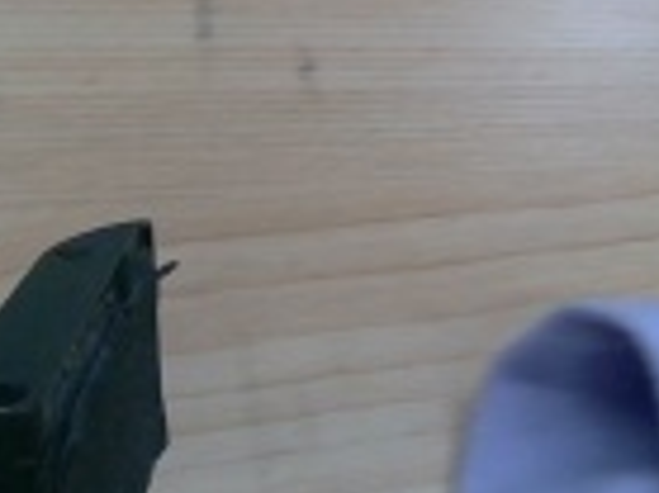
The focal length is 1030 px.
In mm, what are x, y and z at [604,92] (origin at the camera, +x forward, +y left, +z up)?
(225, -60, 34)

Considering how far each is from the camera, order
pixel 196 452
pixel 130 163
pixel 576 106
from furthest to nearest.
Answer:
pixel 576 106 → pixel 130 163 → pixel 196 452

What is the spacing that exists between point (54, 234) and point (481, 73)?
9.8 centimetres

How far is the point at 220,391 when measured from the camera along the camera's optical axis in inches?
6.81

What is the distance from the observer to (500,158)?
0.690 feet

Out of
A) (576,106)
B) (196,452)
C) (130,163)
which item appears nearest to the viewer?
(196,452)

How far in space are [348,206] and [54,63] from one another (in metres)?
0.07

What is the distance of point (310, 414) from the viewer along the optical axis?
173 millimetres

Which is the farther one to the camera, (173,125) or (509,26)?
(509,26)

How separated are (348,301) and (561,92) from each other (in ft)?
0.24

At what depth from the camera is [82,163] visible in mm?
196

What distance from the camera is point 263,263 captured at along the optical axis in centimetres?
18.9

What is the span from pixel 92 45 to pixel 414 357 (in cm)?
9.5

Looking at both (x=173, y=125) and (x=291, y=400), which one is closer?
(x=291, y=400)

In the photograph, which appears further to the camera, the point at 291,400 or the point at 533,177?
the point at 533,177

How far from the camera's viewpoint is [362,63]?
0.22 m

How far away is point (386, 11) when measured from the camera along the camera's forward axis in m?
0.23

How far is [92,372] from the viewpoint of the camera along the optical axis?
80mm

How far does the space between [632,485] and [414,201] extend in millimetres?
71

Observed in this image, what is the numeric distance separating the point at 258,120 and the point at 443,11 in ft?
0.18

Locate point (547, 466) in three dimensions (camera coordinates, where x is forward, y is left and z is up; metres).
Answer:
(0.162, -0.034, -0.035)

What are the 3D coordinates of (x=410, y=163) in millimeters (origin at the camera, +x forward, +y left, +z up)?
(207, -16, 17)

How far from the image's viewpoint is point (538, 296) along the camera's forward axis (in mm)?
192
